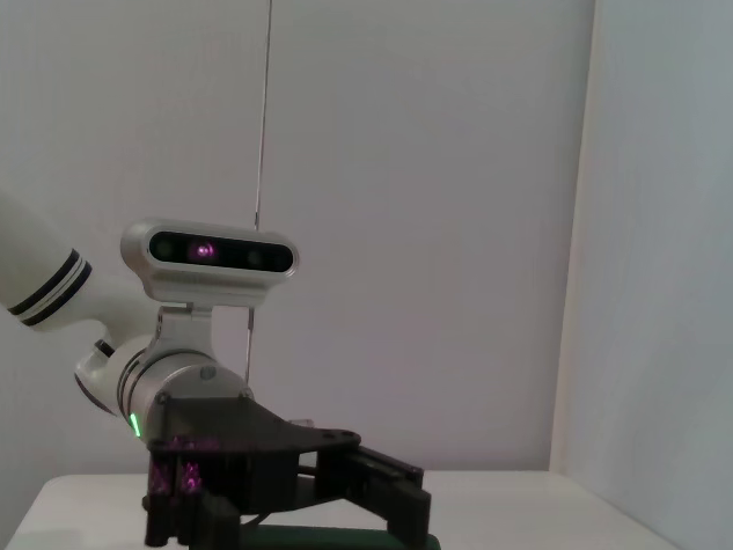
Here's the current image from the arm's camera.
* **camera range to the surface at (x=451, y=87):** 76 cm
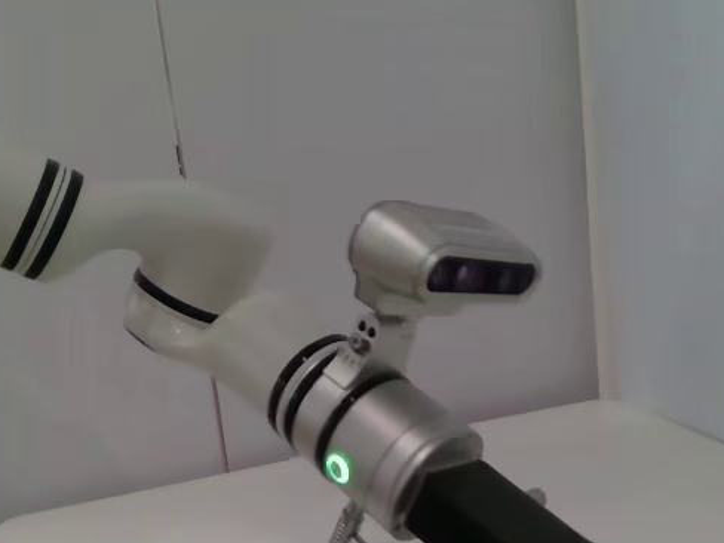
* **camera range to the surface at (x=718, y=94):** 66 cm
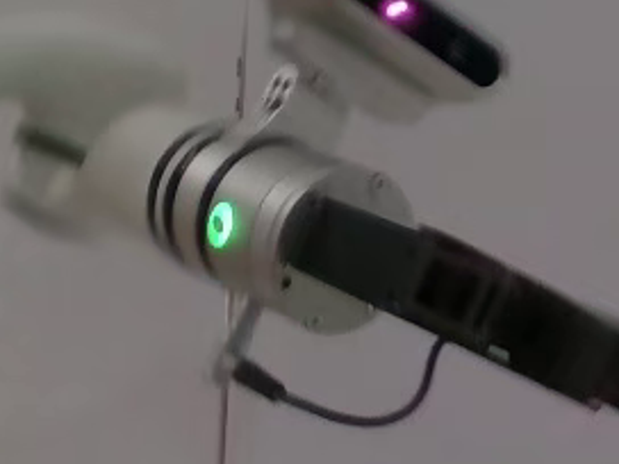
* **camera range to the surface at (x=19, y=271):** 73 cm
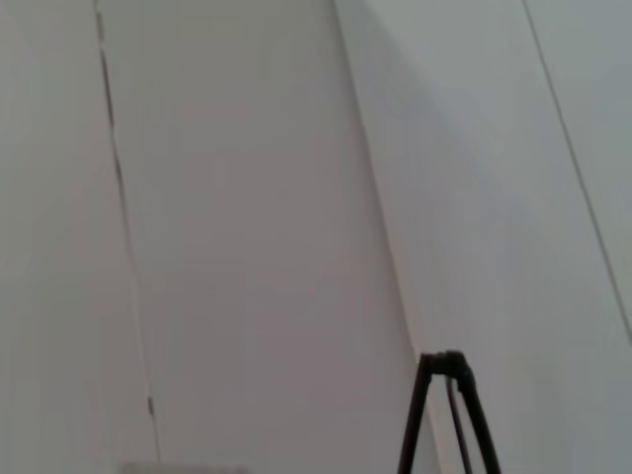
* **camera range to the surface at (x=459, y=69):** 73 cm
